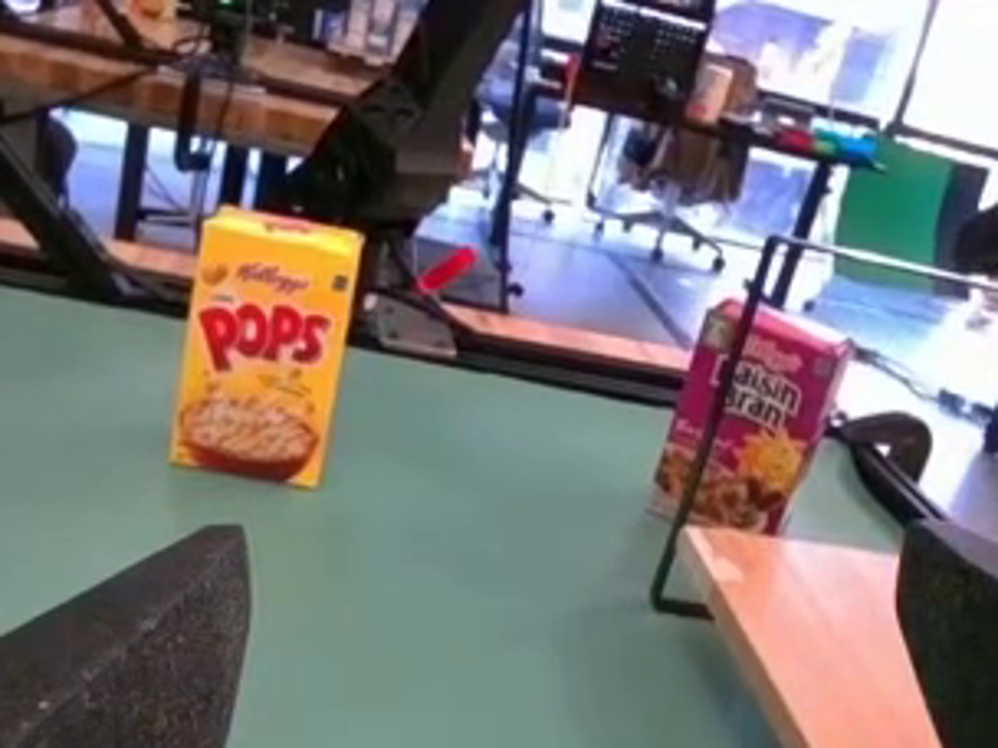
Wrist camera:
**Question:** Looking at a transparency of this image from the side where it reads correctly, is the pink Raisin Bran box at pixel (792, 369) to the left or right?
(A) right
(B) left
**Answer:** (A)

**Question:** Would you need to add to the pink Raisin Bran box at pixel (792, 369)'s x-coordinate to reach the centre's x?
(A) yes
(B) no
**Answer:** (B)

